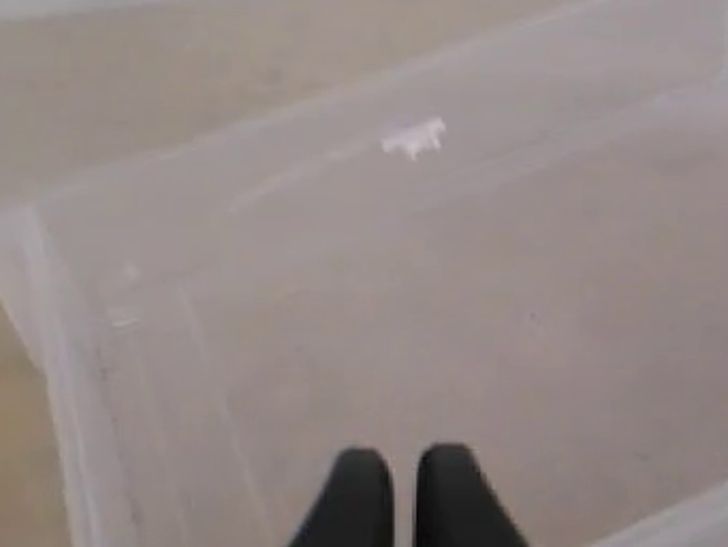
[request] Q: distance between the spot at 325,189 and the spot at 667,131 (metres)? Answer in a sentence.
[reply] From the spot at 325,189 to the spot at 667,131 it is 0.158m.
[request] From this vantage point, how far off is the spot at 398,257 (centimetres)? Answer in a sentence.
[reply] Measured from the camera, the spot at 398,257 is 43.9cm away.
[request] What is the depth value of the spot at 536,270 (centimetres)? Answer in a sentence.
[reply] The distance from the camera to the spot at 536,270 is 41.4cm.
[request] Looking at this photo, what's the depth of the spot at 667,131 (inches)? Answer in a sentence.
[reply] The spot at 667,131 appears at a camera distance of 18.6in.
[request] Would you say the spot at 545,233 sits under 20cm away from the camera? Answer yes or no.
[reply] no
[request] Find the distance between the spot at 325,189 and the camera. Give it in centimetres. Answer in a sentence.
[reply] The spot at 325,189 is at a depth of 45.7cm.
